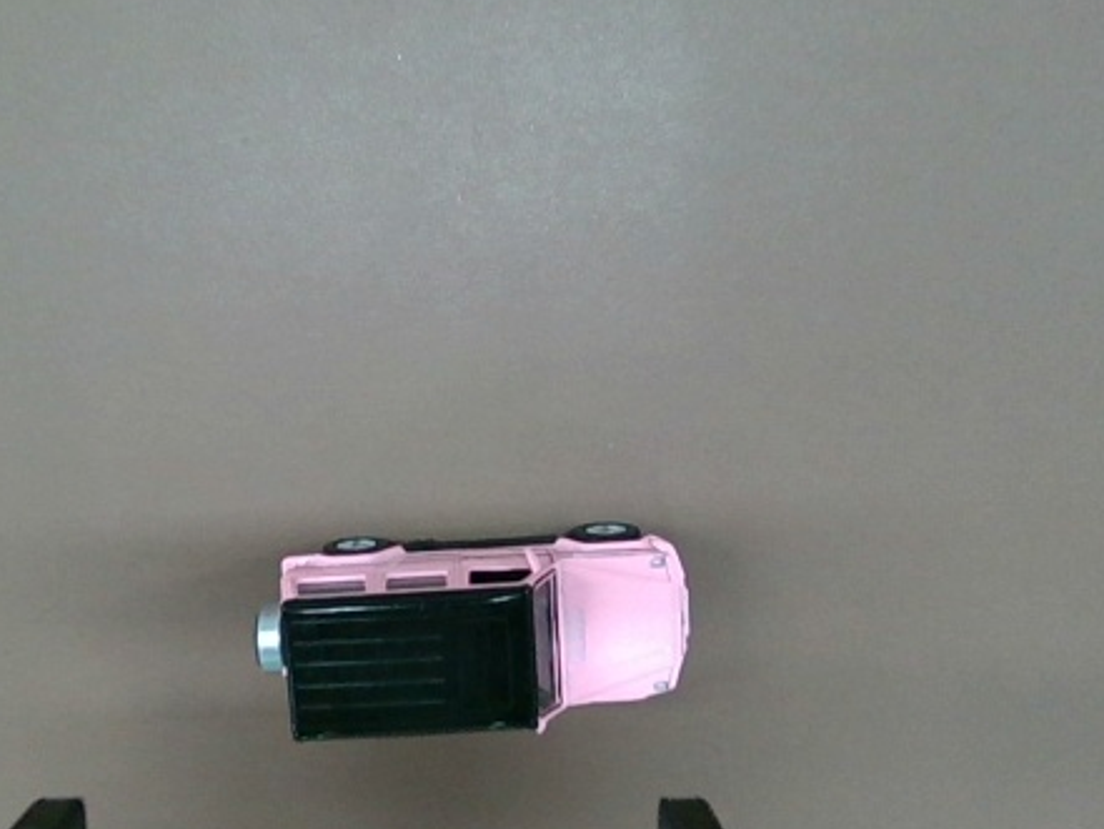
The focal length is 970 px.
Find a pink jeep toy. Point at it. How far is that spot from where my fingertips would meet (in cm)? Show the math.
Where the fingertips would meet: pixel (374, 818), depth: about 16.4 cm
Pink jeep toy: pixel (504, 629), depth: about 26.9 cm
Ahead = object depth - fingertip depth = 26.9 - 16.4 = 10.5 cm
Right of the fingertips: about 2.9 cm
Down from the fingertips: about -1.3 cm
Distance = sqrt(ahead^2 + right^2 + down^2) = sqrt(10.5^2 + 2.9^2 + (-1.3)^2) = 11.0 cm
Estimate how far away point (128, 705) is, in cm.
32.6
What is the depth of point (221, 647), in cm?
32.3
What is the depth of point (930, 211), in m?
0.299
